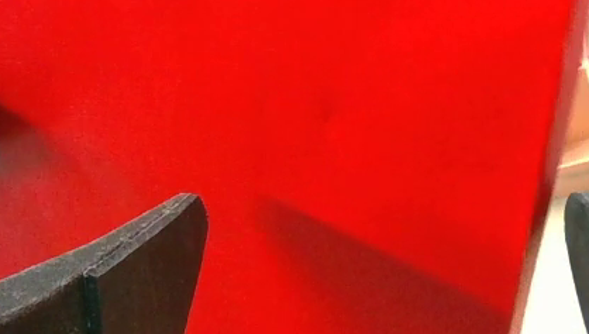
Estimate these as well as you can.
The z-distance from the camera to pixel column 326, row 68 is 135 millimetres.
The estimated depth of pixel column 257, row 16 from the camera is 139 millimetres.
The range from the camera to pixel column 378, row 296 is 159 millimetres.
